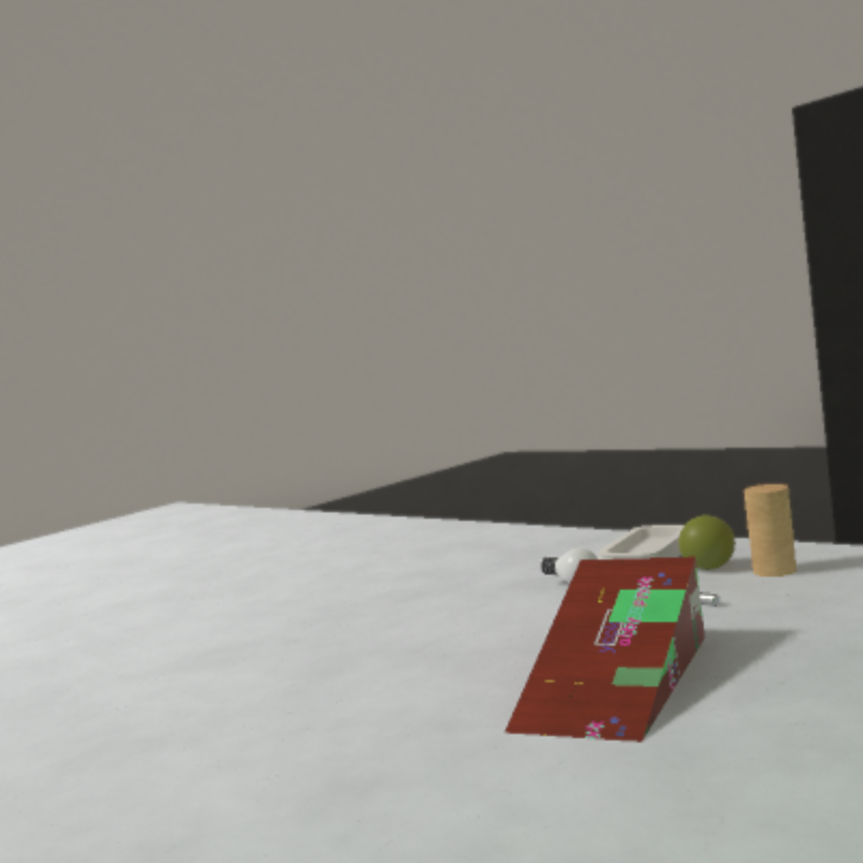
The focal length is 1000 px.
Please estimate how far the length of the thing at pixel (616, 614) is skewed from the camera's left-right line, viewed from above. 64 degrees
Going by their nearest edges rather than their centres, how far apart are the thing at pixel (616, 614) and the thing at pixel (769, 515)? 12.9 cm
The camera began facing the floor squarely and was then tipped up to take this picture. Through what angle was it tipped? 84 degrees
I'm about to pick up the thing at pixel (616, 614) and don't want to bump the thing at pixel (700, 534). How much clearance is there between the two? 13.3 cm
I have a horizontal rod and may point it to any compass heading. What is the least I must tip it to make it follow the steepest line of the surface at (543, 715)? 19 degrees
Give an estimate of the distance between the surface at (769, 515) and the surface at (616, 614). 19.1 cm
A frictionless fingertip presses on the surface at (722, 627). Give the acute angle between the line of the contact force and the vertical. 0 degrees
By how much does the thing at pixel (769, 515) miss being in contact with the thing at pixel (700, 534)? 1.4 cm
